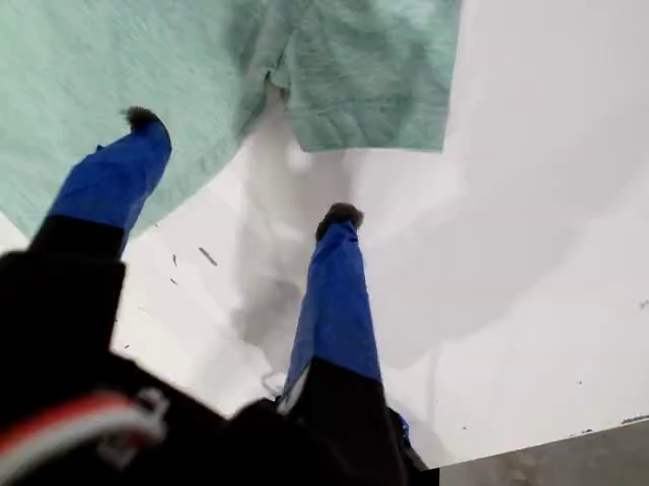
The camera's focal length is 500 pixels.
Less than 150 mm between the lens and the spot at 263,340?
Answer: No.
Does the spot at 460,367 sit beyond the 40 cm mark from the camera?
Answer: No.
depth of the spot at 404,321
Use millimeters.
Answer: About 297 mm.
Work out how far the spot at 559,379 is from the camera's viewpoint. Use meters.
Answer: 0.303 m.
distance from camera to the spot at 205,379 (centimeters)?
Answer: Around 39.1 cm.
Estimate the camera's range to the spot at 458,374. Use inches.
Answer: I'd say 12.4 in.
